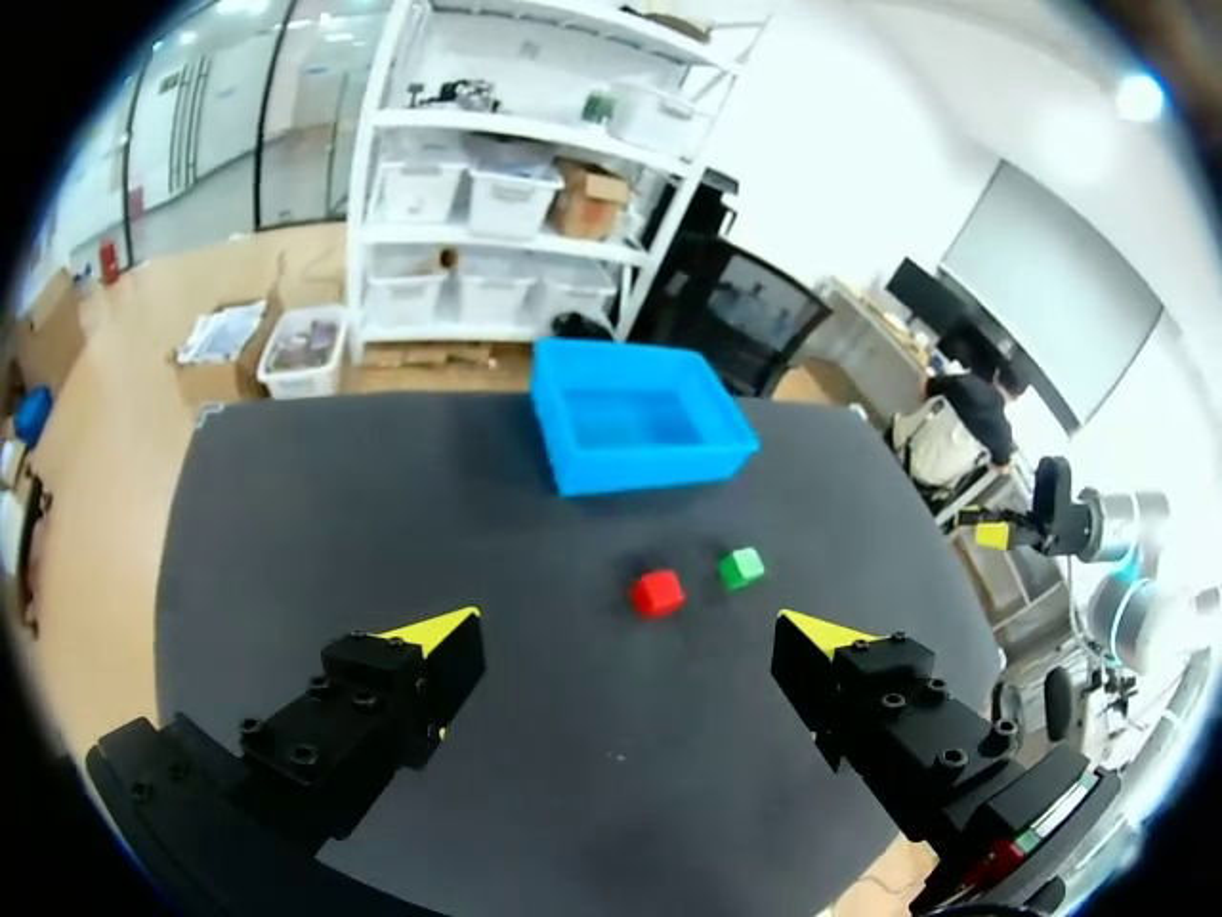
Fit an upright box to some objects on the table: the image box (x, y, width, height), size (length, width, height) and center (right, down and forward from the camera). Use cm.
- red cube: [630, 569, 55, 50]; [3.7, 3.4, 2.7]; [3.9, 12.1, 33.6] cm
- green cube: [720, 546, 46, 44]; [3.4, 3.2, 2.8]; [13.1, 11.5, 38.4] cm

